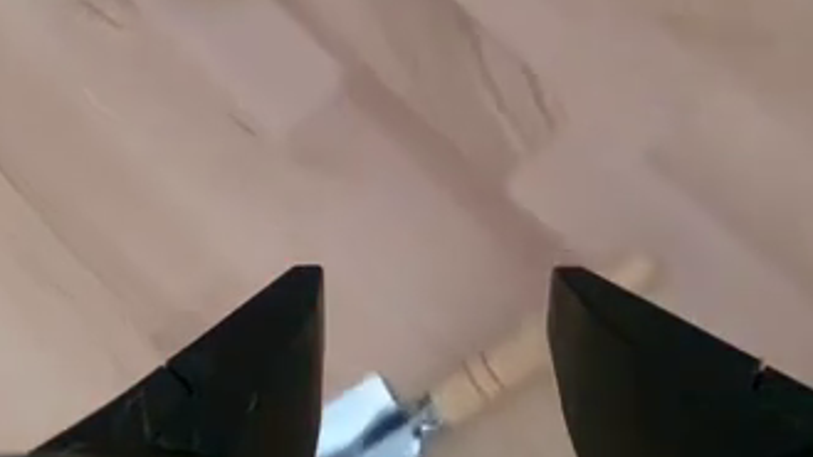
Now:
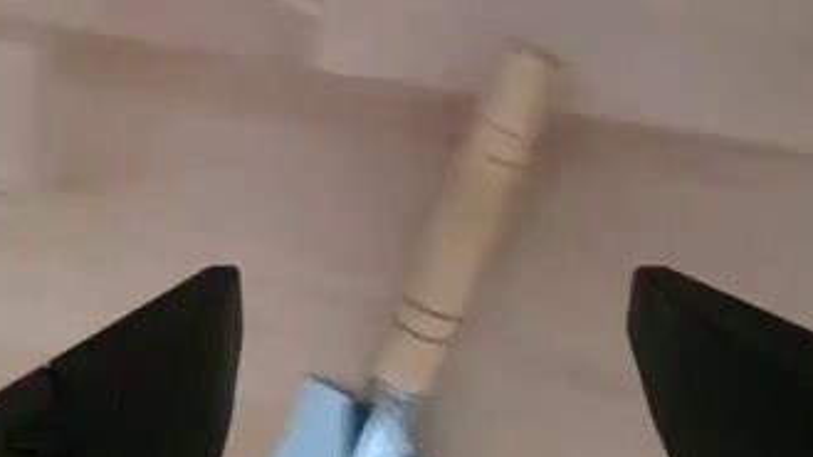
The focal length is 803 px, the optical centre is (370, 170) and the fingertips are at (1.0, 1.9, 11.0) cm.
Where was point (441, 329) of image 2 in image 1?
[490, 387]
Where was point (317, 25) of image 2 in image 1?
[518, 164]
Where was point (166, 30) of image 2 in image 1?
[427, 110]
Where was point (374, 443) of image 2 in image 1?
[398, 438]
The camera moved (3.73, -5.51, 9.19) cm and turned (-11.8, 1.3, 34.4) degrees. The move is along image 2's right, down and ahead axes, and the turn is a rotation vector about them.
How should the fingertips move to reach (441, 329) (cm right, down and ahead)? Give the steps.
In image 1: (490, 387)
Lens distortion: small
Corrected for the turn = (490, 387) rotated by (11.8, -1.3, -34.4) degrees = (521, 129)
Parallax in y = 129 − 329 = -200 px
Pixels from centre = 129 − 170 = -41 px
Depth = (focal length × move down − pixels from centre × move ahead) / parallax = (803 × (-5.51) − (-41) × 9.19) / (-200) = (-4424.53 − (-376.79)) / (-200) = -4047.74 / (-200) = 20.2 cm
Right of the camera = (x − centre x) × depth / focal length = (441 − 370) × 20.2 / 803 = 1.8 cm
Down from the camera = (y − centre y) × depth / focal length = (329 − 170) × 20.2 / 803 = 4.0 cm
Offset = (right, down, depth) − fingertips = (1.8, 4.0, 20.2) − (1.0, 1.9, 11.0) = (0.8, 2.1, 9.2) cm
If I closed now, would that point be between the fingertips? no
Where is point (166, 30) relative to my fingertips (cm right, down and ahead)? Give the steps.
In image 1: (427, 110)
Lens distortion: small
Corrected for the turn = (427, 110) rotated by (11.8, -1.3, -34.4) degrees = (316, -69)
Parallax in x = 316 − 166 = 150 px
Pixels from centre = 316 − 370 = -54 px
Depth = (focal length × move right − pixels from centre × move ahead) / parallax = (803 × 3.73 − (-54) × 9.19) / 150 = (2995.19 − (-496.26)) / 150 = 3491.45 / 150 = 23.3 cm
Right of the camera = (x − centre x) × depth / focal length = (166 − 370) × 23.3 / 803 = -5.9 cm
Down from the camera = (y − centre y) × depth / focal length = (30 − 170) × 23.3 / 803 = -4.1 cm
Offset = (right, down, depth) − fingertips = (-5.9, -4.1, 23.3) − (1.0, 1.9, 11.0) = (-6.9, -6.0, 12.3) cm
If I closed now, would that point be between the fingertips? no
